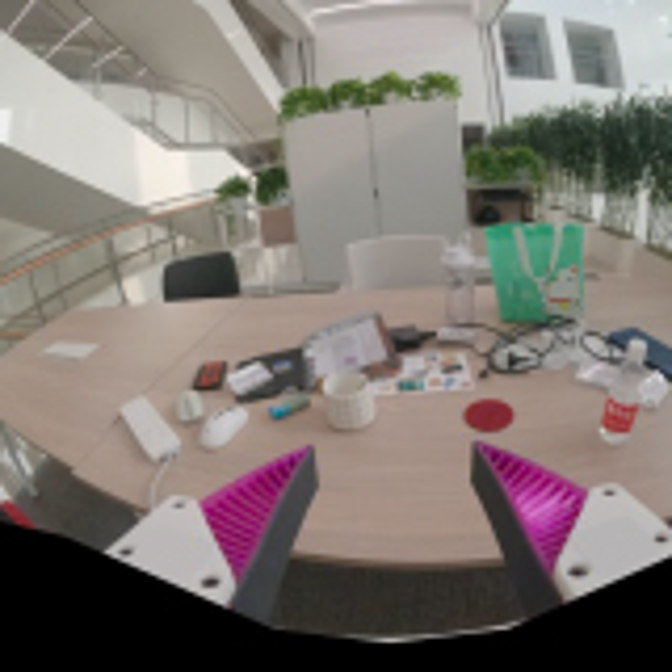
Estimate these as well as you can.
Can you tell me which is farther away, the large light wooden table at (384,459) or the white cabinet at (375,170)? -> the white cabinet
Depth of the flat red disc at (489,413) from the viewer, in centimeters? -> 59.3 cm
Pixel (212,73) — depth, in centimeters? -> 446.5 cm
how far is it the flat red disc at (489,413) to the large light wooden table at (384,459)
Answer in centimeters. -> 20.5 cm
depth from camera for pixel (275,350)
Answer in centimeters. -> 96.8 cm
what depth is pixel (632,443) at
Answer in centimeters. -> 42.3 cm
